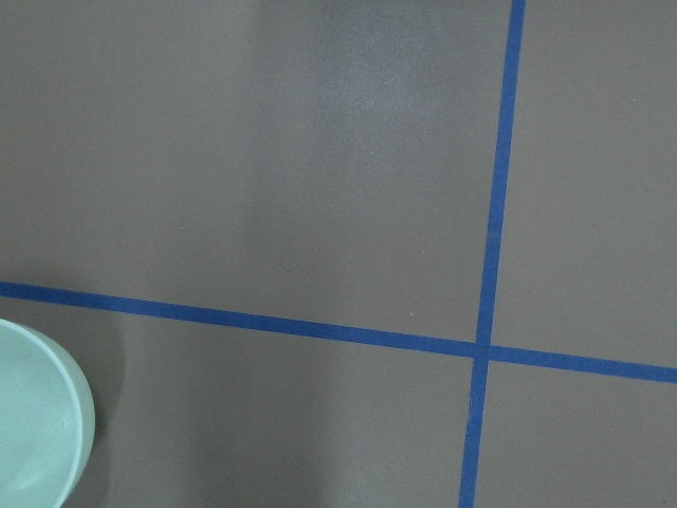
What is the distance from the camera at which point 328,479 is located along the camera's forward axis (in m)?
0.33

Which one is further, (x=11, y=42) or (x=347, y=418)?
(x=11, y=42)

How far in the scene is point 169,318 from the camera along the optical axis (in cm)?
33.5

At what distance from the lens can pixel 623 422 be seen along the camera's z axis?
1.075 ft

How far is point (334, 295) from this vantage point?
0.34 m

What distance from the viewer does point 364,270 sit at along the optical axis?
337mm

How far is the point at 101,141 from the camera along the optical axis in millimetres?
345

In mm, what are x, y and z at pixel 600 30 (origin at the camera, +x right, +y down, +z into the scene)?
(188, -159, 349)

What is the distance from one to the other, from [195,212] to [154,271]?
0.162ft

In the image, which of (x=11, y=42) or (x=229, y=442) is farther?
(x=11, y=42)

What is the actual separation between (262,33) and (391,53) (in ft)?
0.31

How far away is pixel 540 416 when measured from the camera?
328 millimetres

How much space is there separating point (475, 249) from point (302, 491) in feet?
0.66

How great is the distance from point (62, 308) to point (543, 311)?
33.0cm

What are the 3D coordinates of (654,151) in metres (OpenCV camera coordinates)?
(0.222, -0.071, 0.342)

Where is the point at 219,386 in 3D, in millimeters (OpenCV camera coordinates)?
(-81, 91, 331)

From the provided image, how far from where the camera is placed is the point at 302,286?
0.34m

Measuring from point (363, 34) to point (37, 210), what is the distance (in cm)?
26.2

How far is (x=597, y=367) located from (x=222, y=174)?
0.29m

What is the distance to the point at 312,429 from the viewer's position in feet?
1.08
